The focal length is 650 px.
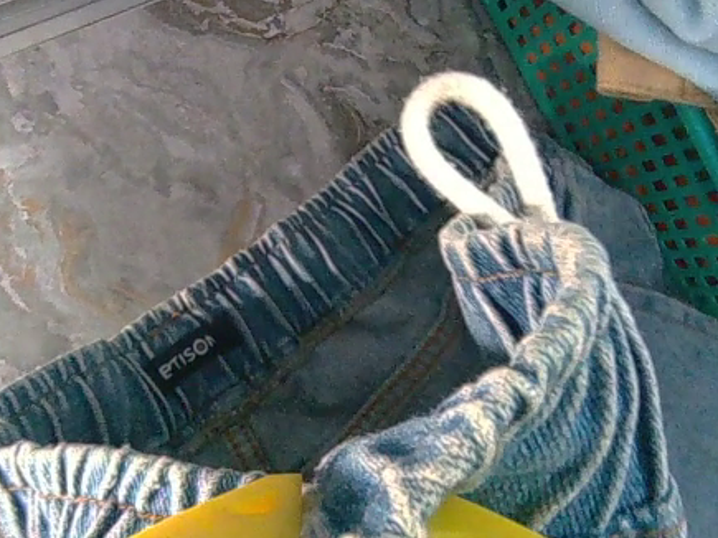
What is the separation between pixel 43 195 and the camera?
25.6cm

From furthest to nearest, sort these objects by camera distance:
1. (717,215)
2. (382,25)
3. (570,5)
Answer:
(382,25) > (717,215) > (570,5)

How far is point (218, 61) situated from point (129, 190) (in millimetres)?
75

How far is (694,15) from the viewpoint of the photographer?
225 millimetres

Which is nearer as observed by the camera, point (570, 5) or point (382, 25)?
point (570, 5)

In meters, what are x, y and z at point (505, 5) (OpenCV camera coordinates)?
(0.078, -0.141, 0.350)

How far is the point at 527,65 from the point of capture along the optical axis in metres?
0.356

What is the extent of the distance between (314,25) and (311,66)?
0.89 inches

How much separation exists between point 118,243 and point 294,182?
0.086 m

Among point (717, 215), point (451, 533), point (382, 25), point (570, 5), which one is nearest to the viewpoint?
point (451, 533)

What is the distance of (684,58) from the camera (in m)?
0.236

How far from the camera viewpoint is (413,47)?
343 millimetres

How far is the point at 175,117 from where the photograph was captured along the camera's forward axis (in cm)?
28.4

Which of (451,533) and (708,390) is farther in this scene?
(708,390)

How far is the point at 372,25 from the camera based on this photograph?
1.098ft

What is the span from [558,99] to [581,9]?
109 mm

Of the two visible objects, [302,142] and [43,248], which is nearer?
[43,248]

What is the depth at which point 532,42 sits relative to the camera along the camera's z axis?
341 mm

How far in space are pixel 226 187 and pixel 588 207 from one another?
0.172 metres

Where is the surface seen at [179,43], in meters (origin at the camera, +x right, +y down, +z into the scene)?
(-0.082, -0.103, 0.290)

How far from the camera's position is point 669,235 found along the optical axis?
0.329 meters

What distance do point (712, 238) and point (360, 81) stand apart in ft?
0.597

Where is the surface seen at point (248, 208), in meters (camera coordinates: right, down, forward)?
(-0.051, -0.027, 0.292)
